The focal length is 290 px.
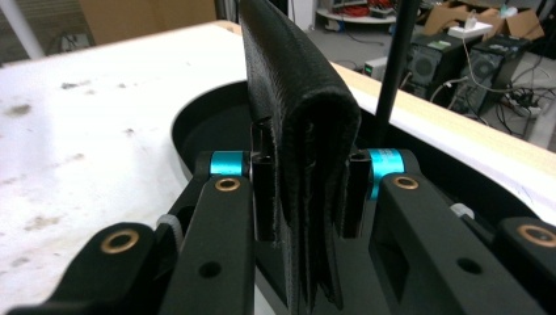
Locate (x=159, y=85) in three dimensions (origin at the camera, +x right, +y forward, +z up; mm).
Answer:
(-155, 371, 93)

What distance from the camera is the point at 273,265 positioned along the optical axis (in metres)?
0.17

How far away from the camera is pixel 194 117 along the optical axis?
0.28 m

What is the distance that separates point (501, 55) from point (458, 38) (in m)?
0.20

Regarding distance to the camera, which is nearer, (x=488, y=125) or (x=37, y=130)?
(x=37, y=130)

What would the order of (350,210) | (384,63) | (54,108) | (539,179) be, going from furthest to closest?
(384,63) → (54,108) → (539,179) → (350,210)

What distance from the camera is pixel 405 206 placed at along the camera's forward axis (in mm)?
66

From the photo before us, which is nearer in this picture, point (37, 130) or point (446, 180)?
point (446, 180)

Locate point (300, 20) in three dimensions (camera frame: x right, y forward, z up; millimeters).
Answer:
(188, 2319, 1116)

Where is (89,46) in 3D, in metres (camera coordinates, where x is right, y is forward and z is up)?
(-1.240, 1.863, 0.729)

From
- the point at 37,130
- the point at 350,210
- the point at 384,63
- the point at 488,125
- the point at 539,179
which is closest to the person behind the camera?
the point at 350,210

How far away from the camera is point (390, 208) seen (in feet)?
0.23

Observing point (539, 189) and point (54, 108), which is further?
point (54, 108)

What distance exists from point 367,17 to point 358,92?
2569mm

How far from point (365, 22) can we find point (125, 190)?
9.113 ft

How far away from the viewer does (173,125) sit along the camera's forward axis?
0.788ft

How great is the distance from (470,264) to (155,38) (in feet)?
1.97

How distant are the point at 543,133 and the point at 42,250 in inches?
67.82

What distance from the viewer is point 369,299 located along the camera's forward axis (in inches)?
6.08

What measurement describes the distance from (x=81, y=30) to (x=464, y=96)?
99.39 inches

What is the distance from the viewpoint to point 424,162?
216mm

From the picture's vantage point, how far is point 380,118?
0.721 ft

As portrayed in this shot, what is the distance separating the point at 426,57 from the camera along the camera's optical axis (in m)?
1.33
